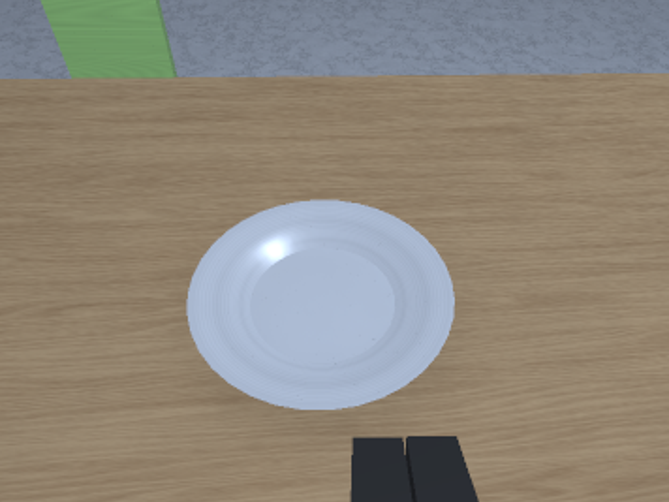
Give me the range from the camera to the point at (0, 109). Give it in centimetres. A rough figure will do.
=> 47 cm.
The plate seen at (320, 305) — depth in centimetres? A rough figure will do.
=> 32 cm.
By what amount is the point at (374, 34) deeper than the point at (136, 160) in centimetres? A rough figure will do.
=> 207 cm.
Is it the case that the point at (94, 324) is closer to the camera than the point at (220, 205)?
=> Yes.
